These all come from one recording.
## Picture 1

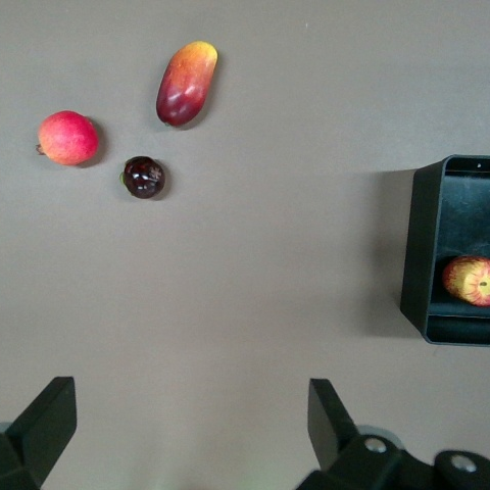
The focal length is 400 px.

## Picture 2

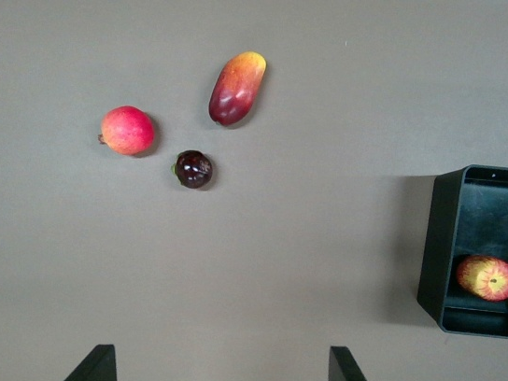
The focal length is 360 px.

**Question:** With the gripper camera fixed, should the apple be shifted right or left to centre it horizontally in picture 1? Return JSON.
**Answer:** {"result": "left"}

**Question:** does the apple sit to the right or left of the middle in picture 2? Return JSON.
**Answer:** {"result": "right"}

